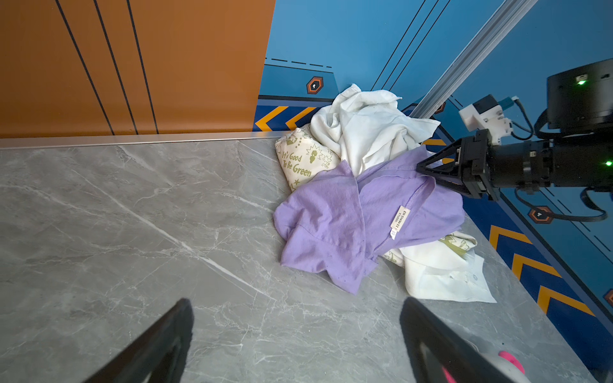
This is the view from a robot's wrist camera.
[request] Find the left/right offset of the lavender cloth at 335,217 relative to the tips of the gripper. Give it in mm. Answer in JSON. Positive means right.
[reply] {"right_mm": 66}
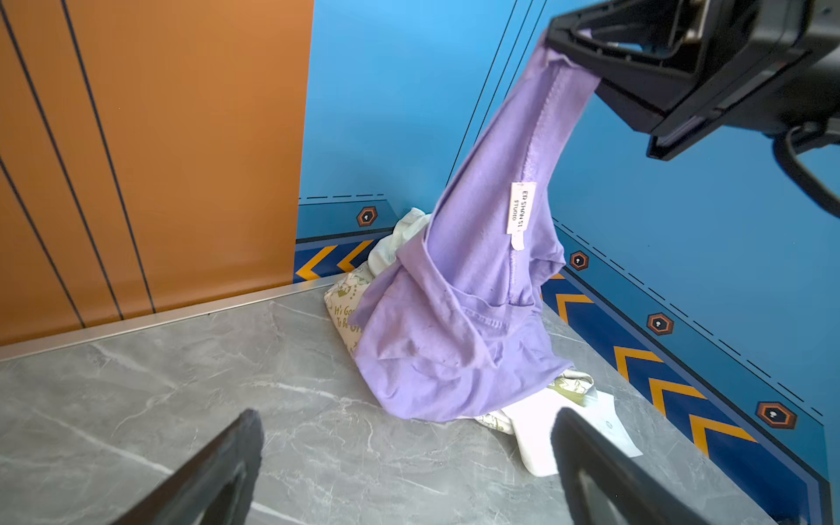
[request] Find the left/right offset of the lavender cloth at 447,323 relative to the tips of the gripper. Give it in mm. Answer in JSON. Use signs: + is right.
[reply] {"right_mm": 35}
